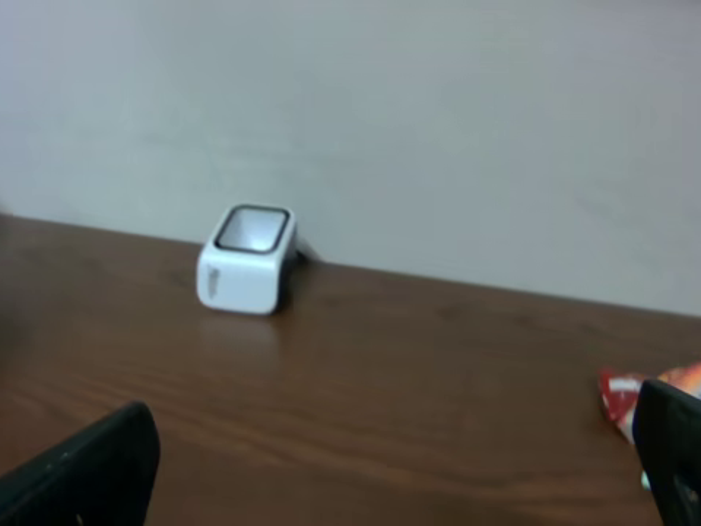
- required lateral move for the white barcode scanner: Left.
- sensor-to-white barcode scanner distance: 20.0 in.
